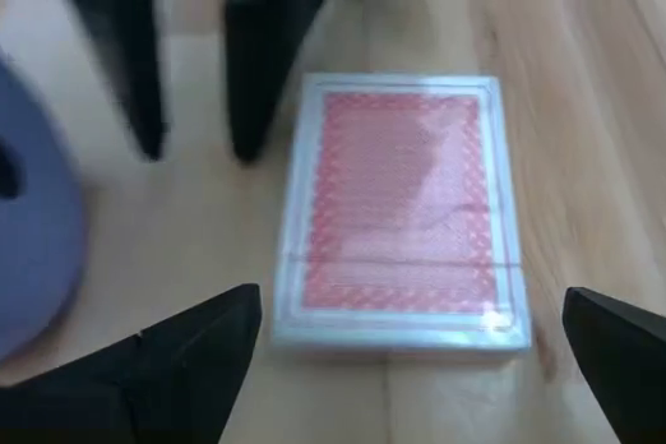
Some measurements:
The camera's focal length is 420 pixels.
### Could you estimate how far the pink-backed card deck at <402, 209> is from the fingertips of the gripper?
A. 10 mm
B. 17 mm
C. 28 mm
C. 28 mm

